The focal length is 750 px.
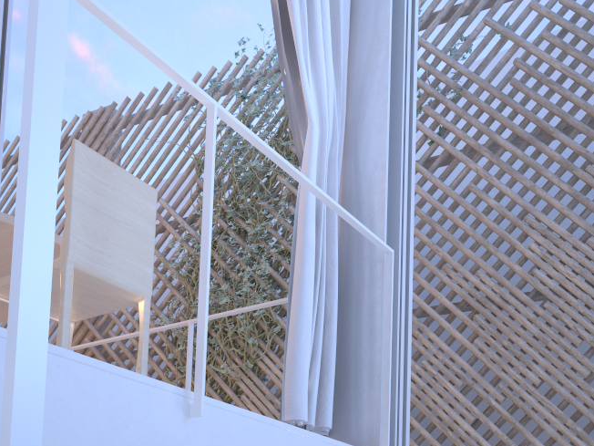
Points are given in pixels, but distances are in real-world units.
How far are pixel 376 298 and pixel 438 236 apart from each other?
3628 millimetres

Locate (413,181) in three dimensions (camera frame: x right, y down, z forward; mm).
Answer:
(303, -97, 2151)

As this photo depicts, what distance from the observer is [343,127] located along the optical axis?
213 centimetres

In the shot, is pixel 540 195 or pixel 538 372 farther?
pixel 540 195

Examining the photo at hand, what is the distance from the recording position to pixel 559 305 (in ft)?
11.5

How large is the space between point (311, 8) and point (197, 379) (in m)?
1.16

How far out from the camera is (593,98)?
17.1ft

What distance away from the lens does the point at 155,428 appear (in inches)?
44.7

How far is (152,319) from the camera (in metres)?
4.55

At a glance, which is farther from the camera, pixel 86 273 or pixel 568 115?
pixel 568 115

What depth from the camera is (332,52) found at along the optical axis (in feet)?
7.20

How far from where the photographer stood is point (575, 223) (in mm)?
3642

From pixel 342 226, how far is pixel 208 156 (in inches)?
27.8

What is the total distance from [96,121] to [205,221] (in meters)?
4.45

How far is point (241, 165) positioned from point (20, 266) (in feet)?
13.8

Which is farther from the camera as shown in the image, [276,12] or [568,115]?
[568,115]

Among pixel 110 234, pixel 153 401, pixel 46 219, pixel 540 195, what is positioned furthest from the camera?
pixel 540 195

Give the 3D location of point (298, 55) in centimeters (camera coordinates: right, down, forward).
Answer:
(0, -36, 201)

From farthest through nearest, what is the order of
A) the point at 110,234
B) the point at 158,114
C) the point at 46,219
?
the point at 158,114 > the point at 110,234 > the point at 46,219

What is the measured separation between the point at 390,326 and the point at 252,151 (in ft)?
9.76

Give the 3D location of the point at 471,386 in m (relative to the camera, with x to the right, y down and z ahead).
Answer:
(0.82, 0.72, 3.51)

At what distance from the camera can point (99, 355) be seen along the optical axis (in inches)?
185

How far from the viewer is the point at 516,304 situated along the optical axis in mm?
3585
